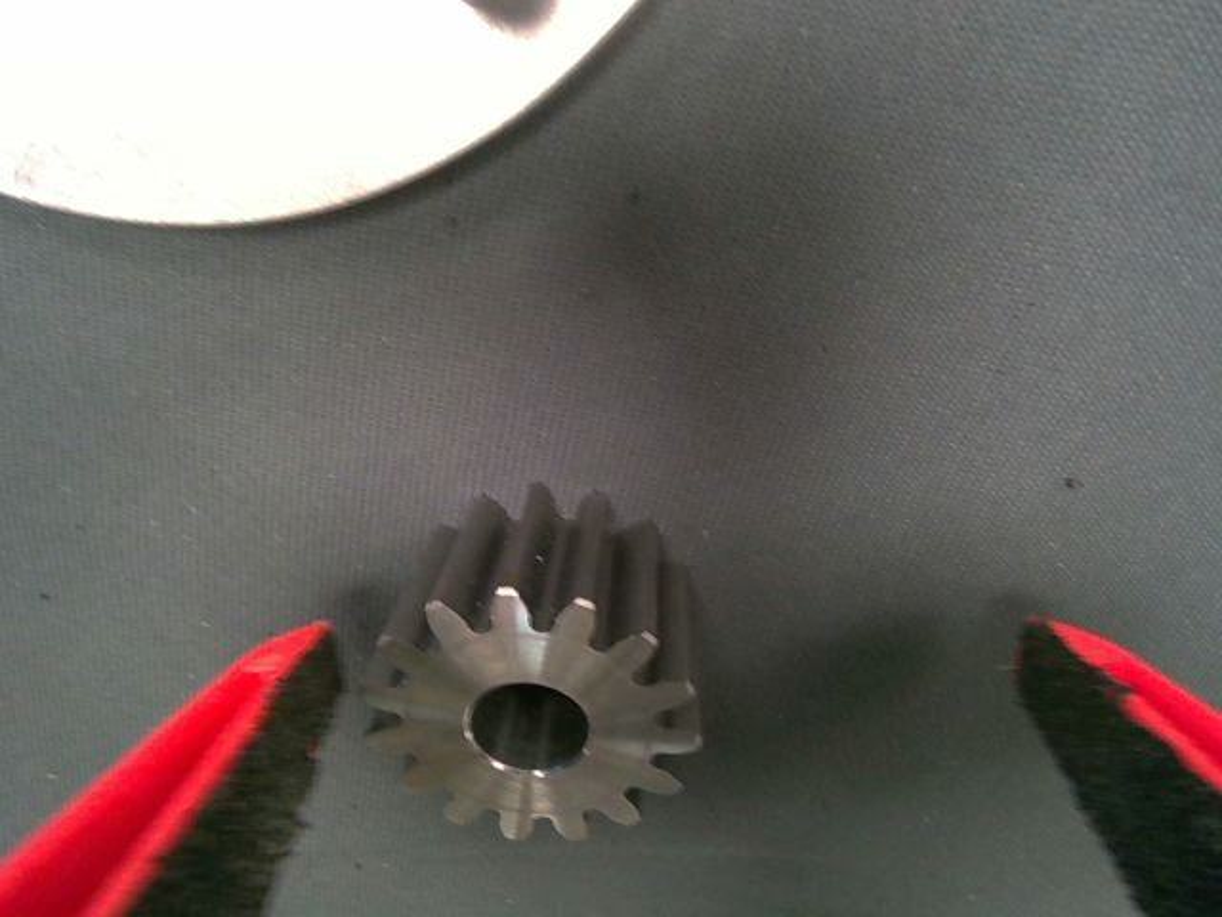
Before I do anything, I need to know how wide the gear is. [millimetres] Leave out the unit. 38
What is the depth value of the gear (millimetres)? Leave out the unit. 85
Taking depth into account, what's the distance between the round plate at column 222, row 109 and the gear at column 531, row 673 (millimetres)? Leave out the unit. 69
the depth at the round plate (millimetres)? Leave out the unit. 76
